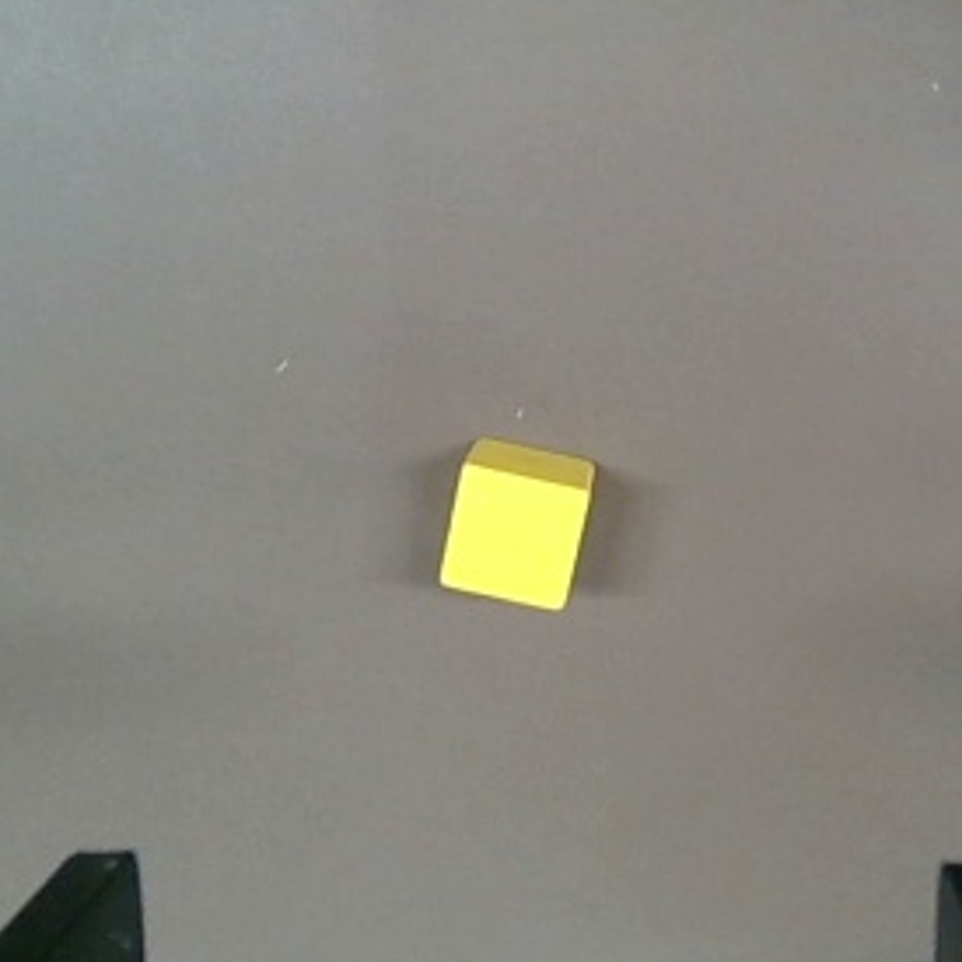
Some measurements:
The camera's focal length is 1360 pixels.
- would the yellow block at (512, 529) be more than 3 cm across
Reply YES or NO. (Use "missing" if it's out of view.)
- YES.
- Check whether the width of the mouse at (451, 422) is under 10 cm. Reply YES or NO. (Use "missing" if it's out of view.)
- missing
